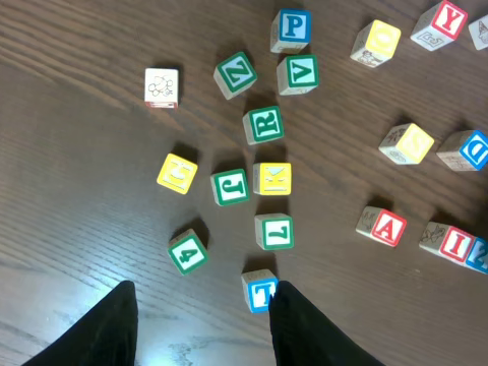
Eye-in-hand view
sideways alignment to the red-edged block near (458,242) (centimeters): right 26
the yellow block near (175,176) L/R of the gripper: left
jaw tips to the yellow block near (175,176) forward along the gripper's pointing direction (centimeters): 21
